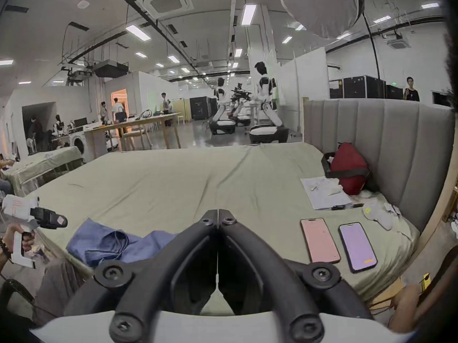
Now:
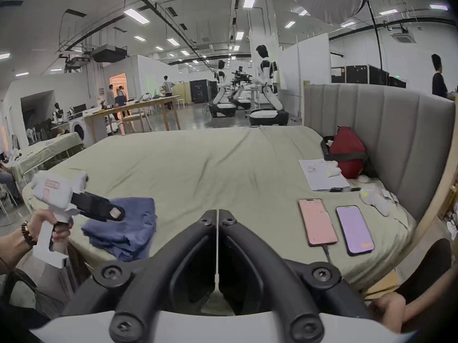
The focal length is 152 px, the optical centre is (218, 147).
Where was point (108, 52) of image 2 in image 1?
[110, 68]
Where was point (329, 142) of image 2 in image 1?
[330, 158]
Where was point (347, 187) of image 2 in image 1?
[349, 204]
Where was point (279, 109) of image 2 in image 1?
[279, 125]
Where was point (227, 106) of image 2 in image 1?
[227, 123]
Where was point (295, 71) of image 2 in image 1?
[293, 86]
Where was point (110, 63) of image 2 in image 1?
[111, 78]
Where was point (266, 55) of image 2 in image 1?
[264, 72]
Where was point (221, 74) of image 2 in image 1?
[221, 91]
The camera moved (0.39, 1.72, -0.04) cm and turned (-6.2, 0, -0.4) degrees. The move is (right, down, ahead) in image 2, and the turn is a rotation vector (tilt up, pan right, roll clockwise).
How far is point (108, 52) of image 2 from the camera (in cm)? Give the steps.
In image 1: (110, 68)
Lens distortion: too large to triangulate
Depth by eye ≈ 467.6 cm
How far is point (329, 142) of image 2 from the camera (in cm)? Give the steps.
In image 1: (330, 158)
Lens distortion: too large to triangulate
Depth by eye ≈ 63.3 cm
